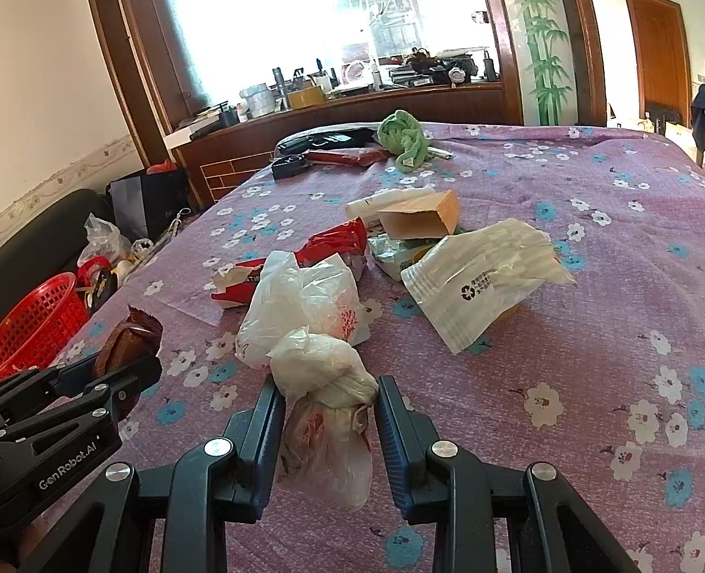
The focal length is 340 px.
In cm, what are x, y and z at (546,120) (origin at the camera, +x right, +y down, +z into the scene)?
(59.8, -50.3, 80.9)

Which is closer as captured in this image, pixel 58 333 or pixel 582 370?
pixel 582 370

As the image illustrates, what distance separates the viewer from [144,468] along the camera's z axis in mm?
157

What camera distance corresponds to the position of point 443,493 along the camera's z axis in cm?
6.6

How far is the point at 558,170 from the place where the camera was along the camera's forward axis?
388 millimetres

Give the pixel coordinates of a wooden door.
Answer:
(659, 55)

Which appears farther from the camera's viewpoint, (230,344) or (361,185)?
(361,185)

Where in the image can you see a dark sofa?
(31, 242)

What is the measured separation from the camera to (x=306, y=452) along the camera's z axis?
0.10 meters

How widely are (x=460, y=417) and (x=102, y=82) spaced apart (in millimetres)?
1899

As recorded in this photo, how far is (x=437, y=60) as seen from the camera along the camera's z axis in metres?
0.77

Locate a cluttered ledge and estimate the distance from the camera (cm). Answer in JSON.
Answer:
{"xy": [333, 88], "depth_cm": 89.9}

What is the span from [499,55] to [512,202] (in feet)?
2.04

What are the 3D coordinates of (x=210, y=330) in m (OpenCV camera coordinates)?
(-0.115, 0.035, 0.256)

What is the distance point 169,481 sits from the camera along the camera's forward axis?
0.203 ft

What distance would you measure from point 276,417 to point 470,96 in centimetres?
87.6

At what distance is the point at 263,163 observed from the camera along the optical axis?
3.412 feet

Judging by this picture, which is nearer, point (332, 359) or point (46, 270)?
point (332, 359)

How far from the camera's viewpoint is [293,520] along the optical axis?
12.7 centimetres

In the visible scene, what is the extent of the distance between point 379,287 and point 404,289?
1.9 centimetres
